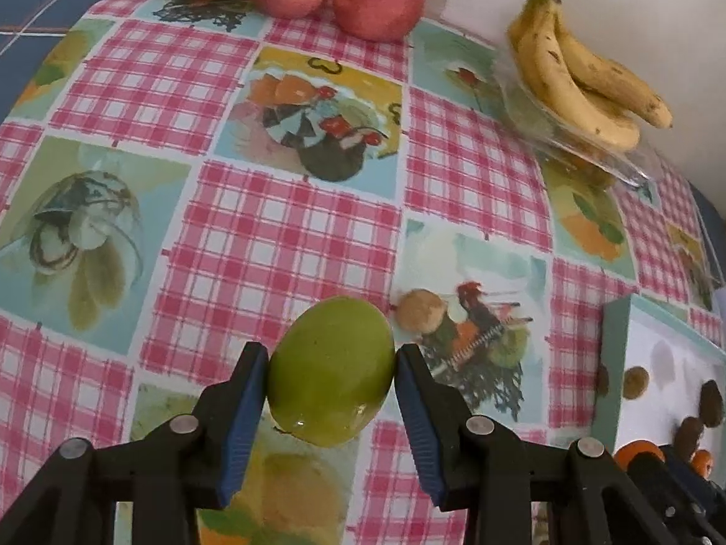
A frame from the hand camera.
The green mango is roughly 3.6 centimeters across.
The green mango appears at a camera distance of 10.3 centimeters.
